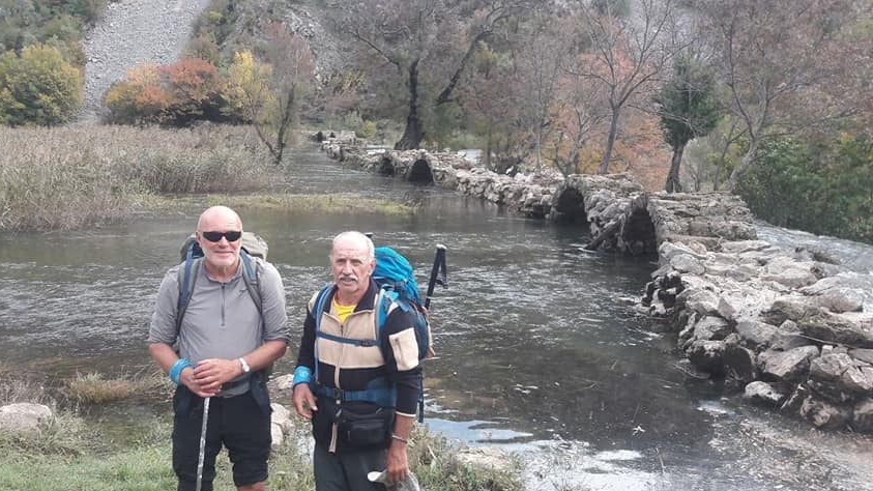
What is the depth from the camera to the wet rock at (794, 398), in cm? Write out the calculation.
Opposite edges: (803, 385), (782, 413)
Actual span parallel to the image plane ≈ 30.3 cm
Apparent span = √((803 - 782)² + (413 - 385)²) = 35 px
Focal length ≈ 740 px
Distance from the camera = focal length · actual span / apparent span = 740 · 30.3 / 35 = 640.6 cm
